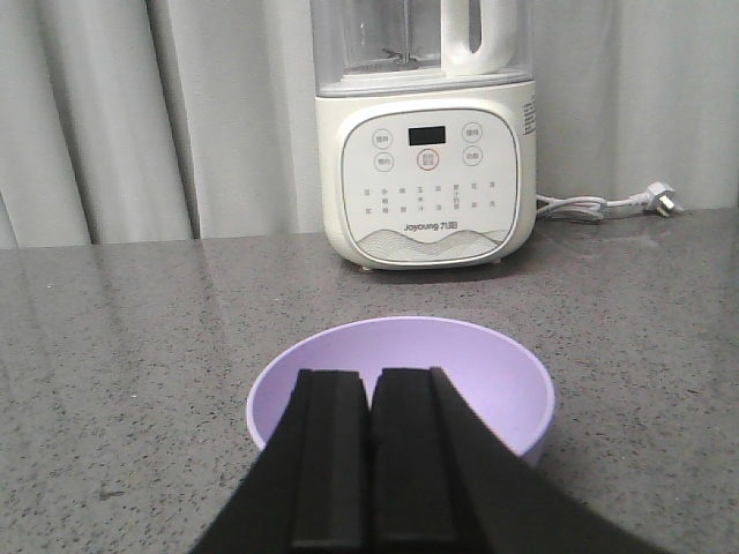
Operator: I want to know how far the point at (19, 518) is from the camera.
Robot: ~281 millimeters
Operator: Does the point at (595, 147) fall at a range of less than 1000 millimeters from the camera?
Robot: Yes
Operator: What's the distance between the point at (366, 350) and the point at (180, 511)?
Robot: ~119 millimeters
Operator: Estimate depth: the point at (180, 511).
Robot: ~275 millimeters
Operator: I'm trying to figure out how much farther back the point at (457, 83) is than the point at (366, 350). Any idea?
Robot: ~148 millimeters
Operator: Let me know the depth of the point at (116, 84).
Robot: ~655 millimeters
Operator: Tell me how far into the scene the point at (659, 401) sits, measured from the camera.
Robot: ~324 millimeters
